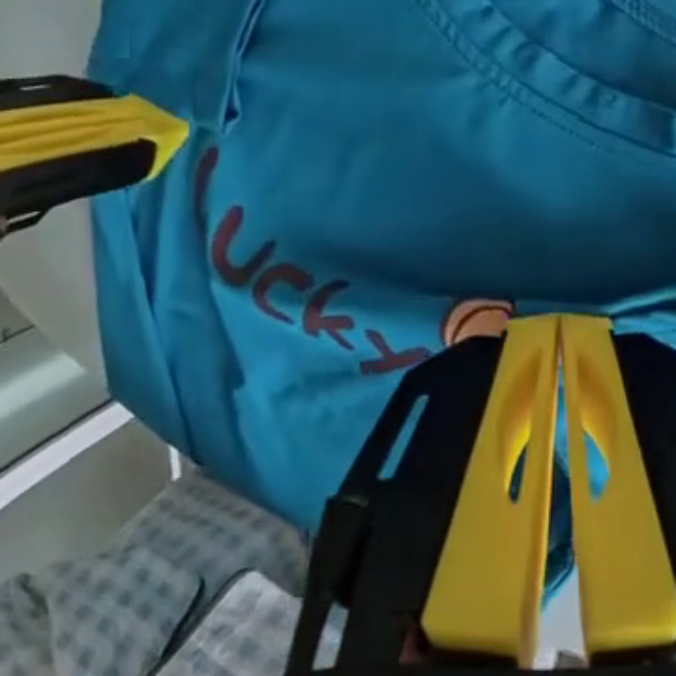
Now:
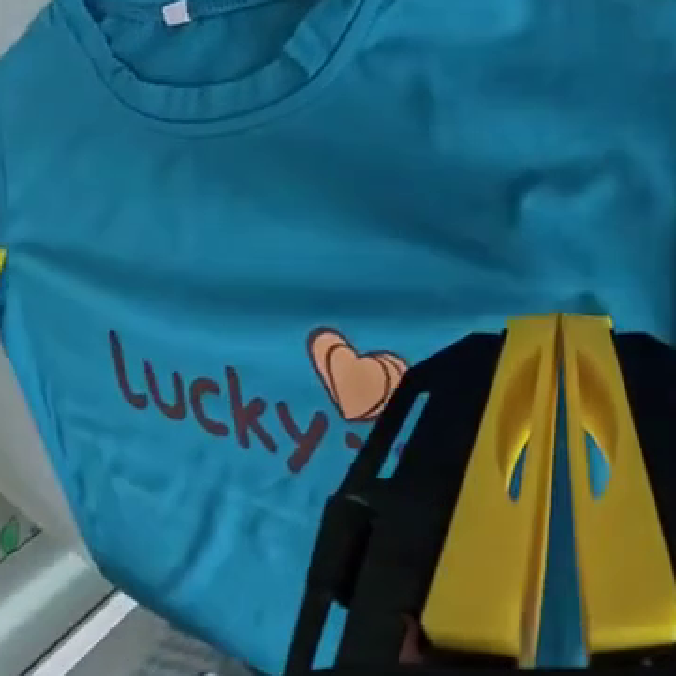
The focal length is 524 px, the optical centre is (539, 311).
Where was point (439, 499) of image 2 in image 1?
on the gripper
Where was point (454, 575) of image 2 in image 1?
on the gripper
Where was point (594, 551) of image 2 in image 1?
on the gripper
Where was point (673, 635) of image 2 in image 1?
on the gripper
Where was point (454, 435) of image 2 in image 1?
on the gripper
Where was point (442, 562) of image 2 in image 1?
on the gripper
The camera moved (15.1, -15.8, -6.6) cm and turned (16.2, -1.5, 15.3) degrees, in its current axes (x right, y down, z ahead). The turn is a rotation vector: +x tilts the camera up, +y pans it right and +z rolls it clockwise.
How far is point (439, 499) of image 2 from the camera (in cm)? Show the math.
Match in image 1: it moves with the camera, so can't triangulate
Estimated depth ≈ 7.7 cm
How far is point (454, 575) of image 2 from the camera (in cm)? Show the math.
Match in image 1: it moves with the camera, so can't triangulate
Estimated depth ≈ 6.5 cm
